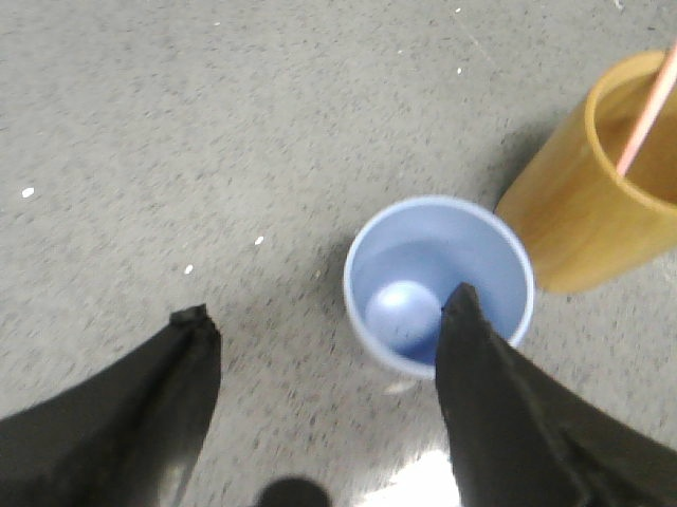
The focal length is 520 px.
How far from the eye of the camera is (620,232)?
0.743 feet

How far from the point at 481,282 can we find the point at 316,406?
0.120 metres

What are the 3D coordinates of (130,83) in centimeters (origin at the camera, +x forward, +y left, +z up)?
(37.0, 14.8, 10.4)

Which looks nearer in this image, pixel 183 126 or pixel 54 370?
pixel 54 370

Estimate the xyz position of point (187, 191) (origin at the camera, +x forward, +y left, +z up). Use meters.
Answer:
(0.343, 0.100, 0.025)

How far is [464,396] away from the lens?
0.332ft

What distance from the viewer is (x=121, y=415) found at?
0.234 ft

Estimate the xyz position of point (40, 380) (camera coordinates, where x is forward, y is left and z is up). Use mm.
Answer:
(301, 172, -87)

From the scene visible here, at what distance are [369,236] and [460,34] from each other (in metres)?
0.232

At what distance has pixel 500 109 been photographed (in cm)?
36.7

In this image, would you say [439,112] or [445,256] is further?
[439,112]

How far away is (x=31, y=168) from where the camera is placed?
34.6 centimetres

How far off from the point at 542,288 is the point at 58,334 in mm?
291

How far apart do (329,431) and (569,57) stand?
310 millimetres

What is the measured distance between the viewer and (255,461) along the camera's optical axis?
28.8 cm

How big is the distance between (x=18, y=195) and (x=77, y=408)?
0.322 m

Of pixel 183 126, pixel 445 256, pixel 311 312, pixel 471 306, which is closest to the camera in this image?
pixel 471 306

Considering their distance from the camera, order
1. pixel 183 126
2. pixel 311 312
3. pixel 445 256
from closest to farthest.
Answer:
1. pixel 445 256
2. pixel 311 312
3. pixel 183 126

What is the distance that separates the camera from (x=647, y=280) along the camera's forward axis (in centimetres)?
32.6

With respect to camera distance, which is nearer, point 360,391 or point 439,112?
point 360,391

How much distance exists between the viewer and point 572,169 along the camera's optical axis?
225 mm

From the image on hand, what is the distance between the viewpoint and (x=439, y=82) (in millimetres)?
374

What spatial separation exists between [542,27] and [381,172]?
0.173 m
